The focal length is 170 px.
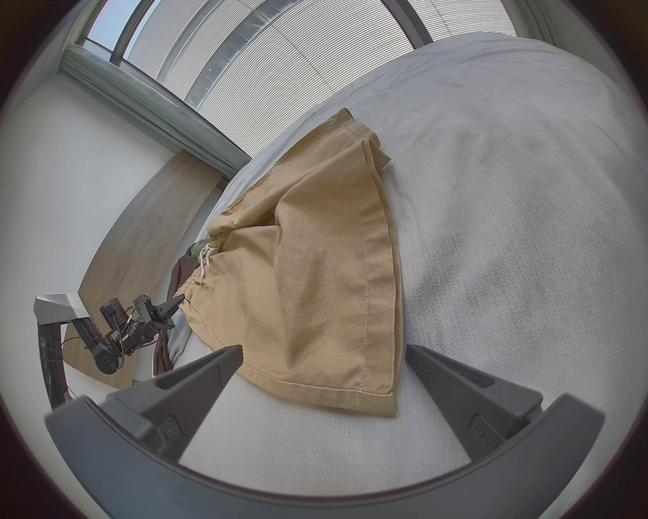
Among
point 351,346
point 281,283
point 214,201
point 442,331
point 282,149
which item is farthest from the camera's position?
point 214,201

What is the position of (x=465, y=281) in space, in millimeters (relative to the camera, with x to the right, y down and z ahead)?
(77, 12, 79)

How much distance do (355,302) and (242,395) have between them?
15.9cm

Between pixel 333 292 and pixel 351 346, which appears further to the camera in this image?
pixel 333 292

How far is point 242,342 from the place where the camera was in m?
0.184

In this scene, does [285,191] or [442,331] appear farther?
[285,191]

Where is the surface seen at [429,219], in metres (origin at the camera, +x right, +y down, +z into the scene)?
(0.073, -0.028, 0.108)

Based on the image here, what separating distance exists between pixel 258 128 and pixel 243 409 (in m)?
1.403

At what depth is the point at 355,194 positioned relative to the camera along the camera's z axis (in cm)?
12.9

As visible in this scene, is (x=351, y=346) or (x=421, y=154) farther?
(x=421, y=154)

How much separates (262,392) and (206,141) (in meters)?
1.435

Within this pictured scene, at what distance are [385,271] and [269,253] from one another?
0.142 meters

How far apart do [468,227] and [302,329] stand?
0.439 ft

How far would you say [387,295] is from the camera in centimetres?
10.4

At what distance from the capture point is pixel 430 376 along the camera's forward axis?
2.42 inches

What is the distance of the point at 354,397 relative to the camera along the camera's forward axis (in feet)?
0.285

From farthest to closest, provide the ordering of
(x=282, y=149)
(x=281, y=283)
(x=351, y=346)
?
(x=282, y=149) > (x=281, y=283) > (x=351, y=346)

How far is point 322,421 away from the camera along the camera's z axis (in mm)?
91

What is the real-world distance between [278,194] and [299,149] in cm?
18.9

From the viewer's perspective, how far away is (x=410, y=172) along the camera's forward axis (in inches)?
5.37

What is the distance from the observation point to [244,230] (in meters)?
0.250

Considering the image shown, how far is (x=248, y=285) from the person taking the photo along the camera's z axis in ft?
0.712

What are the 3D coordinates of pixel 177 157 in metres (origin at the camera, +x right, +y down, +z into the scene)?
(-1.055, -0.735, 0.917)
